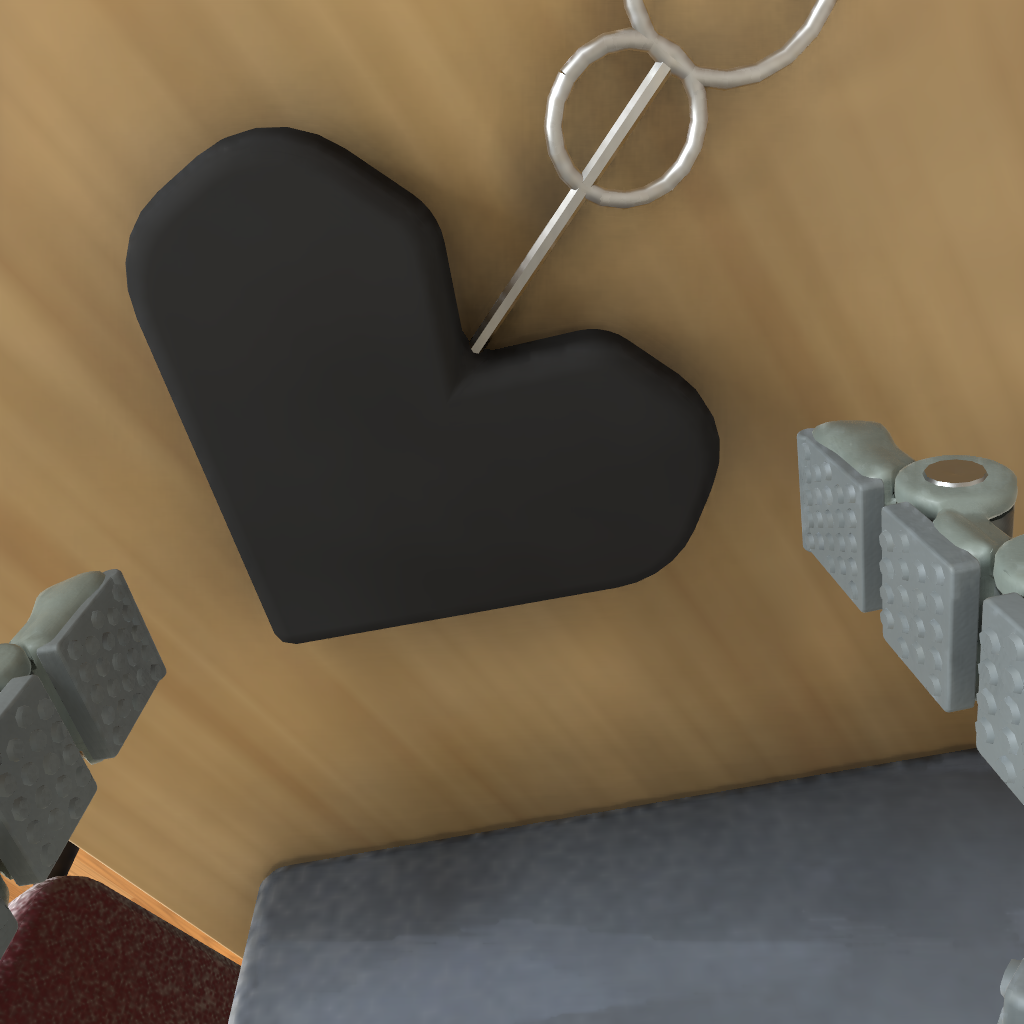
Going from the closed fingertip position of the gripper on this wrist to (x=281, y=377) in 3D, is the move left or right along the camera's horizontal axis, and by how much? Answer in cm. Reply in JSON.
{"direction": "left", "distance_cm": 3.3}

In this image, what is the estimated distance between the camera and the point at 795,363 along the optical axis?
16.9 cm

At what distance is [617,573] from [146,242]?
10.5 centimetres

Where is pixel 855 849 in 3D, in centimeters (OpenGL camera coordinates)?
(8.1, -8.0, -20.2)

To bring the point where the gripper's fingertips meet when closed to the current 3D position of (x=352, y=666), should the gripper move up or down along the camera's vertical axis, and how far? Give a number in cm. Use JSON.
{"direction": "down", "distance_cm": 2.9}

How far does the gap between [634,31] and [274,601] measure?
0.121 meters

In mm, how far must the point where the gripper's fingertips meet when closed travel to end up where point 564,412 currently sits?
32

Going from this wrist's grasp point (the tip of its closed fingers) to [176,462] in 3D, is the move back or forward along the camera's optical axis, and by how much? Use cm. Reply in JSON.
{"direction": "forward", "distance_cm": 2.2}

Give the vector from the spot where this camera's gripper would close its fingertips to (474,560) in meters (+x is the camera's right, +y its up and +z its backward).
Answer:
(0.000, -0.002, -0.021)

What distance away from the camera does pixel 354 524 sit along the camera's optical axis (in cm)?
16.5

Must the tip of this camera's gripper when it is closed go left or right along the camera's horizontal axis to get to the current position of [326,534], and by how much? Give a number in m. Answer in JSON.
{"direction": "left", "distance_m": 0.028}

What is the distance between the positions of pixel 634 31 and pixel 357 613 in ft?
0.381

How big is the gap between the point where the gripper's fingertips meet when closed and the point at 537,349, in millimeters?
39

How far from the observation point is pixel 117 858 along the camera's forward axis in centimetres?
22.6

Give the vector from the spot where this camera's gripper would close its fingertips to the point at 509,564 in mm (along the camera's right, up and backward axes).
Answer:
(7, -3, -22)

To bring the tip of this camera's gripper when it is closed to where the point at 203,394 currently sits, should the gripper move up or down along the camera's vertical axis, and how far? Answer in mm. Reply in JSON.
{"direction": "up", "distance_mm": 28}

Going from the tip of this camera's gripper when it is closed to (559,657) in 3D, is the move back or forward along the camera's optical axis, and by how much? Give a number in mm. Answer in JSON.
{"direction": "forward", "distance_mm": 52}

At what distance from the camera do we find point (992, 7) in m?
0.140

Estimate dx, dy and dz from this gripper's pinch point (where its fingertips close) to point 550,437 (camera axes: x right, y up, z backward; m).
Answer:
(0.015, 0.021, -0.009)

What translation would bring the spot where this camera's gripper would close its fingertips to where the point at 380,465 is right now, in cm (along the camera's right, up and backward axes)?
(-1.7, 1.6, -1.0)
